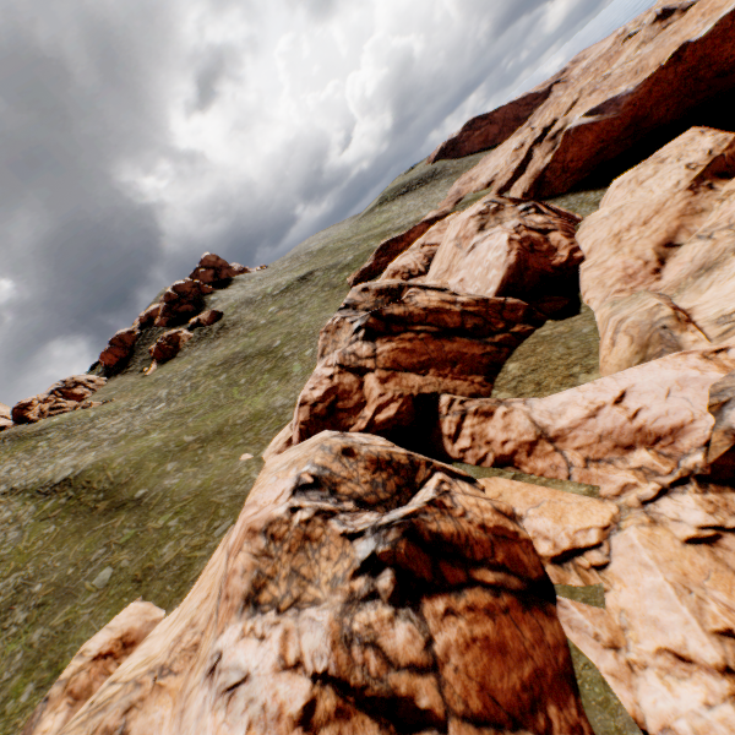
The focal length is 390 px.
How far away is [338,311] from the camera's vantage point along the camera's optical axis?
27522 mm

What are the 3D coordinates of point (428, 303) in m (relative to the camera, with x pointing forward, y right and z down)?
(25.67, 3.92, -4.17)

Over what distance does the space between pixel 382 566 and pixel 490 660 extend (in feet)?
10.9

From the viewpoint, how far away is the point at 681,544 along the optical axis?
11.6 meters

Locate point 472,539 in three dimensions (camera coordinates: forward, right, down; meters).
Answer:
(12.26, 3.28, 5.42)

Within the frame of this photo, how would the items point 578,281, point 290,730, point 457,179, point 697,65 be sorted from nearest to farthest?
point 290,730
point 578,281
point 697,65
point 457,179

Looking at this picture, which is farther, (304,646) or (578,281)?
(578,281)

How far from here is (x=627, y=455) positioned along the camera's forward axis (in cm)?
1455

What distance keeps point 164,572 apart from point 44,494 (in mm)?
20026

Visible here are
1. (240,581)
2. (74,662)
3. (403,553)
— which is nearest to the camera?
(403,553)

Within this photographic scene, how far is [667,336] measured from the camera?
1636 cm

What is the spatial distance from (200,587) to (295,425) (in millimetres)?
8729

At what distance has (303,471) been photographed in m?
14.1

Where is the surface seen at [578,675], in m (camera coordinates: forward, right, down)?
(10.61, 5.77, 8.43)

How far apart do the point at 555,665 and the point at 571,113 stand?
168 feet

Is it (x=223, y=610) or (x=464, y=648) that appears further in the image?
(x=223, y=610)

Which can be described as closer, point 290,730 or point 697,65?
point 290,730

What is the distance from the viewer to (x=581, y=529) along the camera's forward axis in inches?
525

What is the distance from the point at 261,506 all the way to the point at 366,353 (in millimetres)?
11595

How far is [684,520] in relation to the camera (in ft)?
39.3

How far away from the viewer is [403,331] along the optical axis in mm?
24071

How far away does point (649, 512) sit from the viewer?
1267 centimetres

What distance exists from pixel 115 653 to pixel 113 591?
19.9 feet
